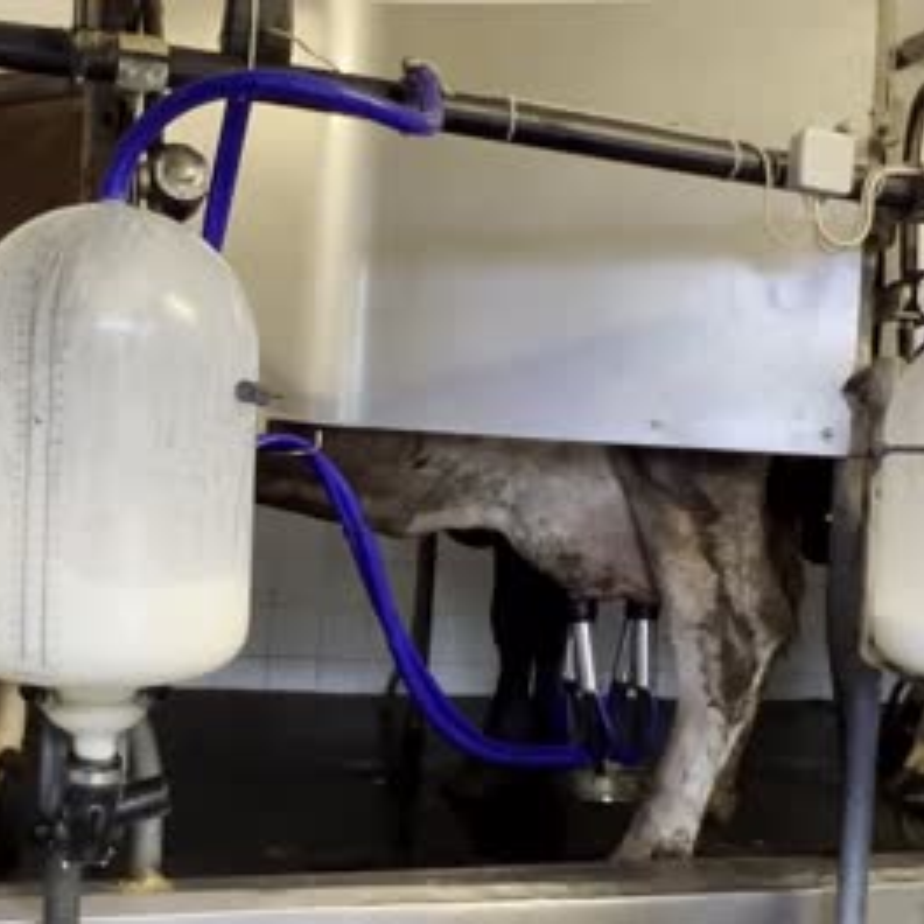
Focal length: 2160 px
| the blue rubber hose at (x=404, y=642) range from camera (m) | 3.517 |
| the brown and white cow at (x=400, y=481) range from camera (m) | 3.696 |
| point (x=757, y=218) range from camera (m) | 3.293 |
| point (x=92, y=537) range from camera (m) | 2.362 |
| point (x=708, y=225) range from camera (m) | 3.290 |
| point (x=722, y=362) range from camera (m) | 3.281 |
